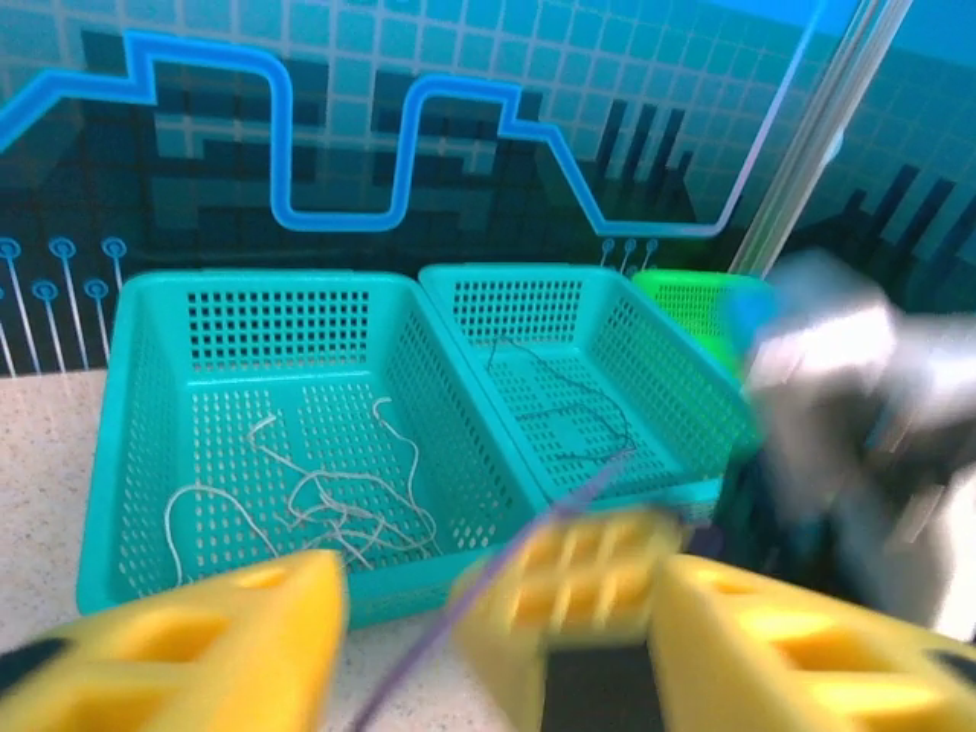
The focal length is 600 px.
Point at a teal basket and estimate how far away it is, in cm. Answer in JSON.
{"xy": [218, 351], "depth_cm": 56.2}
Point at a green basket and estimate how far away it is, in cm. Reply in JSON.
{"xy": [690, 296], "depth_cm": 80.8}
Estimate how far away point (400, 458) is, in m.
0.54
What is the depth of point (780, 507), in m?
0.15
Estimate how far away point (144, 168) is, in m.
0.48
